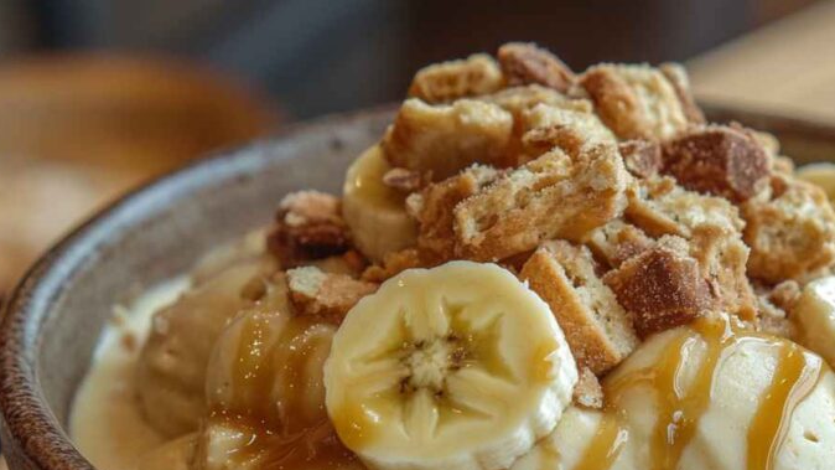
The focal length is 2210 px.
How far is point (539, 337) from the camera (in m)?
0.30
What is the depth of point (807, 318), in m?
0.32
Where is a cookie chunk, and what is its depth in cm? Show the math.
Pixel: (542, 203)
Edge pixels: (456, 237), (626, 170)
Size in pixels = sqrt((626 - 456)^2 + (237 - 170)^2) = 183 px
Actual size ≈ 2.6 cm
Distance = focal length * actual size / size in pixels = 2210 * 2.6 / 183 = 31.4 cm
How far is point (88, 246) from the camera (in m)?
0.35
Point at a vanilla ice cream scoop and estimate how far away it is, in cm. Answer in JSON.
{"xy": [762, 444], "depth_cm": 30.0}
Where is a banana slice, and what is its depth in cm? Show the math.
Pixel: (447, 373)
Edge pixels: (328, 409), (565, 340)
Size in pixels = sqrt((565 - 328)^2 + (409 - 340)^2) = 247 px
Actual size ≈ 3.3 cm
Distance = focal length * actual size / size in pixels = 2210 * 3.3 / 247 = 29.5 cm
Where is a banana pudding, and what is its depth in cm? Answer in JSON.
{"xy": [587, 365], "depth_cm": 30.7}
